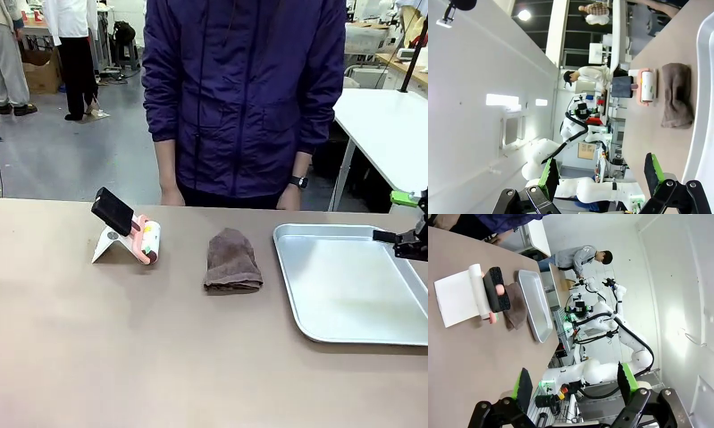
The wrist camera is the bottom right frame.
At what distance from the camera does the cloth located at column 514, row 305 appear? Use m.
0.59

The point at column 697, row 327 from the cloth located at column 514, row 305, distance? Use m.
2.55

Depth estimate for the point at column 560, row 332, please. Use m.
2.27

In this photo, does the point at column 665, row 311 lie less than 6 meters from the point the shot was taken from? Write 1 for yes and 0 for no.
1

Which is the more distant of the point at column 562, row 342 and the point at column 496, row 384?
point at column 562, row 342

is the point at column 706, row 344 closer than 3 meters to the camera
Write 1 for yes and 0 for no.
1

Estimate depth: the point at column 623, row 283. Use m.
3.78

